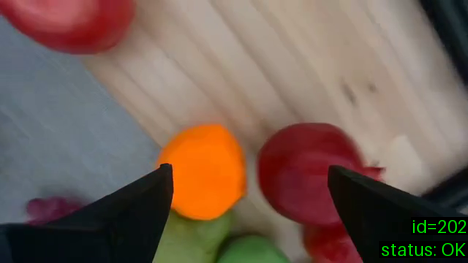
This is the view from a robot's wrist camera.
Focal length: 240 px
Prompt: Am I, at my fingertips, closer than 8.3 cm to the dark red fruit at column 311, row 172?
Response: Yes.

